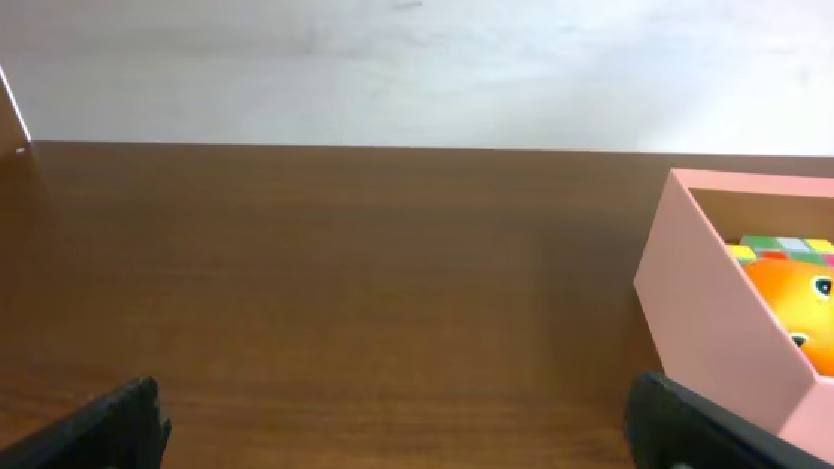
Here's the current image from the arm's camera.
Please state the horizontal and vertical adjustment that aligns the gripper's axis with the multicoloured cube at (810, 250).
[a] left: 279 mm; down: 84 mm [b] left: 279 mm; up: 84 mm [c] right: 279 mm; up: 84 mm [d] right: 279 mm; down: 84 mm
d

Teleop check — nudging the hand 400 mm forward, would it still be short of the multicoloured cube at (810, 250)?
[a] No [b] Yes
a

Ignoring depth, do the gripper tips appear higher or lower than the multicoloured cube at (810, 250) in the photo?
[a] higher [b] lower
b

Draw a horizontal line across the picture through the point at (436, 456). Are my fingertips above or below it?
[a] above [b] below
a

